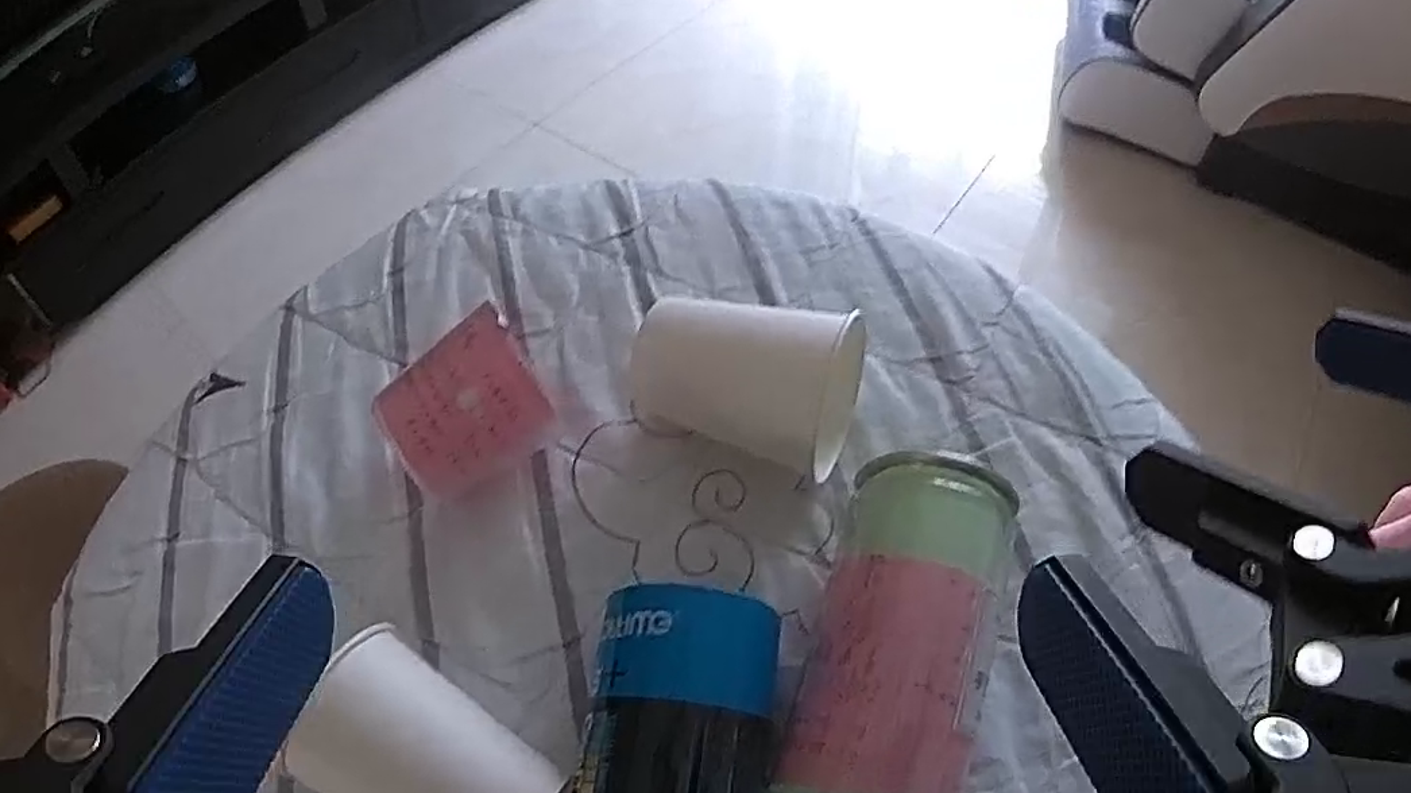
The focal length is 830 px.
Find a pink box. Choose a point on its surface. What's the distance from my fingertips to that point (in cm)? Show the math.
Where the fingertips would meet: at (668, 540), depth ~ 13.1 cm
Pink box: at (467, 405), depth ~ 32.4 cm
Forward = object depth - fingertip depth = 32.4 - 13.1 = 19.3 cm
Right of the fingertips ~ -8.0 cm
Down from the fingertips ~ -0.2 cm
Distance = sqrt(forward**2 + right**2 + down**2) = sqrt(19.3**2 + (-8.0)**2 + (-0.2)**2) = 20.9 cm
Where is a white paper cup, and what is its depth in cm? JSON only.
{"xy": [385, 741], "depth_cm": 23.4}
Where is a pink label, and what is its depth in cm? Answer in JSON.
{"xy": [886, 704], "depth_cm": 23.6}
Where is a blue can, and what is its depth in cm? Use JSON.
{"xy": [676, 741], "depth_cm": 23.6}
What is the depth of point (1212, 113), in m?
1.309
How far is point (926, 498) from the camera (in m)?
0.281
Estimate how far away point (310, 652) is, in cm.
10.3
